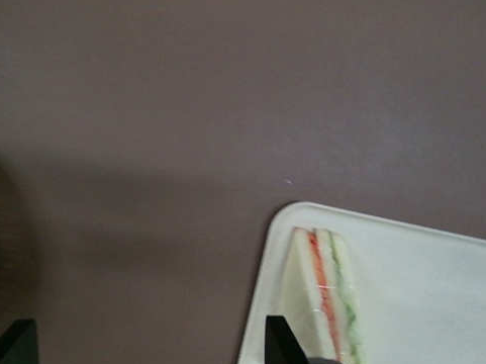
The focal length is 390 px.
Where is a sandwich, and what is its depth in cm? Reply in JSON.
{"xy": [328, 283], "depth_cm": 36.5}
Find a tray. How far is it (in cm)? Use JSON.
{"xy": [449, 283], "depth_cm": 37.9}
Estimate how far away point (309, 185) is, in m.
0.382
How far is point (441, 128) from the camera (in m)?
0.373
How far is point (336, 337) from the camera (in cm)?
33.0
